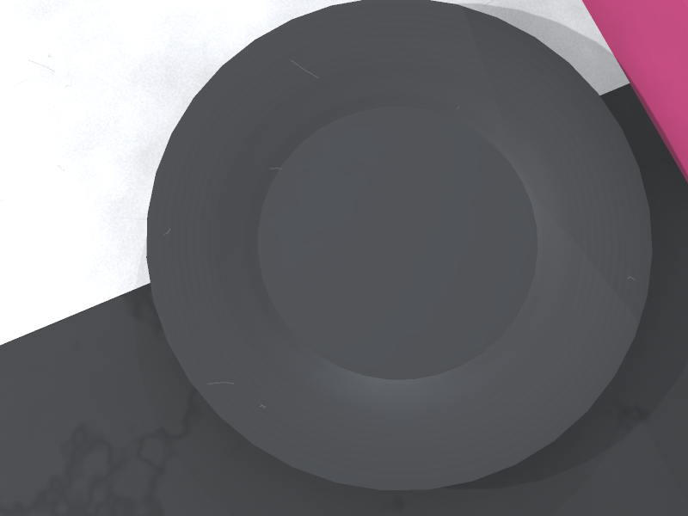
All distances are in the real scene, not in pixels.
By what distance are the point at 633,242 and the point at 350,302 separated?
104mm

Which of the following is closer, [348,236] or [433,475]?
[433,475]

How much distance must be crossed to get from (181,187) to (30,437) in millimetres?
105

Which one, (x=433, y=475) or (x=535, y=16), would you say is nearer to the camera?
(x=433, y=475)

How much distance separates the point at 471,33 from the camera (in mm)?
457

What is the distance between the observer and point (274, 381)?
43.2cm

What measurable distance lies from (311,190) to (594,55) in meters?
0.121

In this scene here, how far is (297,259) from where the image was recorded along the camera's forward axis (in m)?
0.448

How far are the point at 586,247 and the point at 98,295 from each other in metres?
0.179

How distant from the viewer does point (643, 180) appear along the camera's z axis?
459mm

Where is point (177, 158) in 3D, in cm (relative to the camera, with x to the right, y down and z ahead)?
(-6.0, -3.6, 44.5)

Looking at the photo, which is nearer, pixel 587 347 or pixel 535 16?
pixel 587 347

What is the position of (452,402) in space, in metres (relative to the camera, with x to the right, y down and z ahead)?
(0.038, 0.051, 0.432)

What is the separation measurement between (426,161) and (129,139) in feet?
0.367

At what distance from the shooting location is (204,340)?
0.433 m

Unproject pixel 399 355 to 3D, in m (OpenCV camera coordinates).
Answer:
(0.020, 0.035, 0.441)

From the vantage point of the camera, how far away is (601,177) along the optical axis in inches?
17.57

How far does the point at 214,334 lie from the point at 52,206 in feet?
0.265

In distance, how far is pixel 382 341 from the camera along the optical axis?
0.442 m

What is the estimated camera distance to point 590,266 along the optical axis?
0.441 metres

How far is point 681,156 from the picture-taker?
1.486ft
